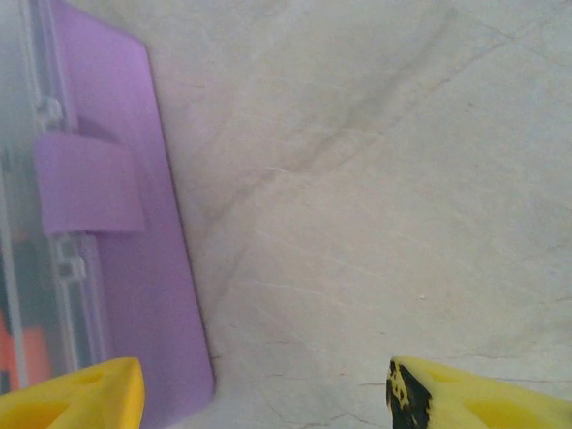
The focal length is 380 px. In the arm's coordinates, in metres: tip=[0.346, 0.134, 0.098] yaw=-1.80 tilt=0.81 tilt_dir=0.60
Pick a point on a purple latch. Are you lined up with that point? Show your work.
Purple latch: pixel (88, 184)
Where the gripper would land if lowered vertically: (387, 323)
Error right in the image ~ -0.118 m
Error up in the image ~ 0.064 m
Image right, in the arm's axes = (cos(yaw), sin(yaw)) = (cos(-1.80), sin(-1.80)) = (-0.227, -0.974)
Image up, in the arm's axes = (-sin(yaw), cos(yaw)) = (0.974, -0.227)
Move = error right * image right + error up * image up = -0.118 * (-0.227, -0.974) + 0.064 * (0.974, -0.227) = (0.089, 0.100) m
Goal = tip + move = (0.346, 0.134) + (0.089, 0.100) = (0.435, 0.234) m
Length of the move = sqrt(0.089**2 + 0.100**2) = 0.134 m
Lined up (within 0.02 m)? 0.134 >= 0.02, so no
